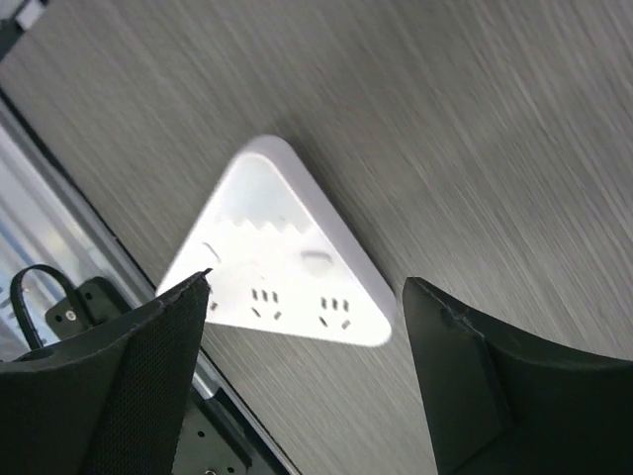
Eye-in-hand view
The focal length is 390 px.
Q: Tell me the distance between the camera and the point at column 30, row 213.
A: Approximately 11.4 inches.
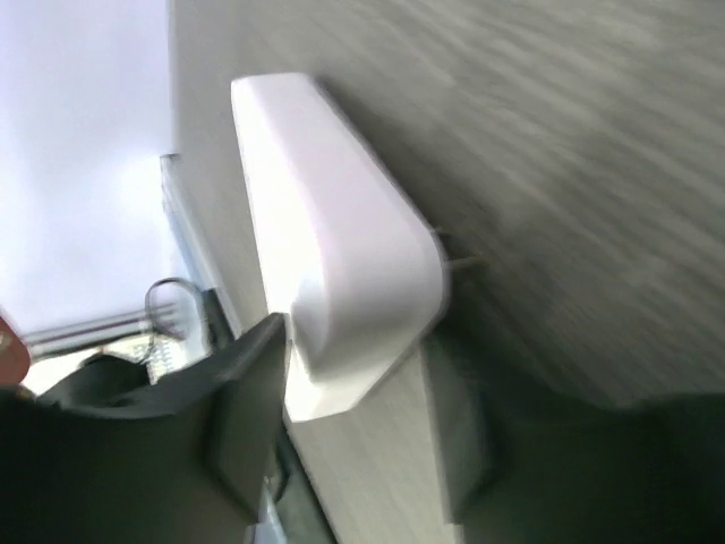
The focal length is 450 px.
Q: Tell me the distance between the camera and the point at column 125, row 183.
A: Approximately 21.2 inches.
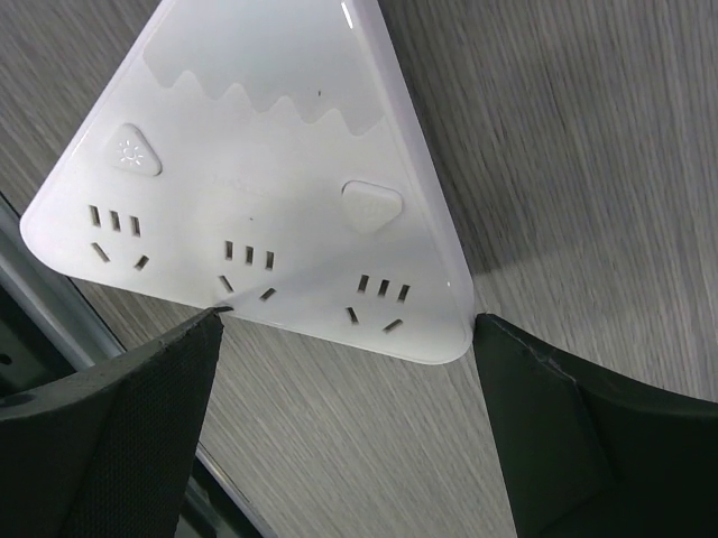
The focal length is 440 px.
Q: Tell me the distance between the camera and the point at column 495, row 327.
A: Approximately 5.2 inches.
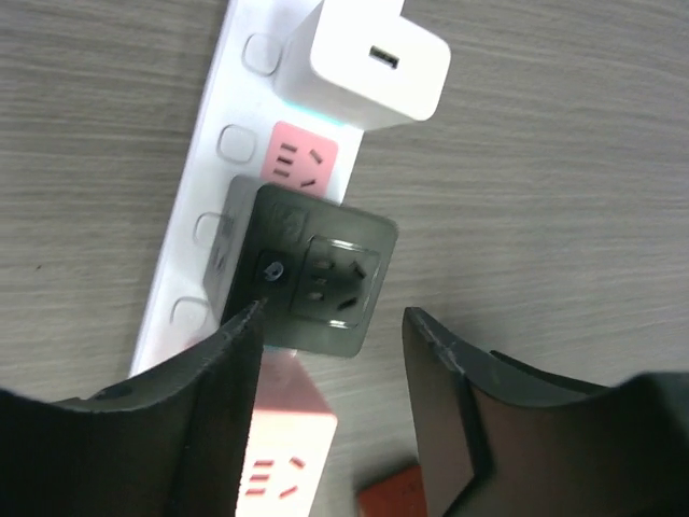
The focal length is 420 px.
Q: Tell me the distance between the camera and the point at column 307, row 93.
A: Approximately 6.7 inches.
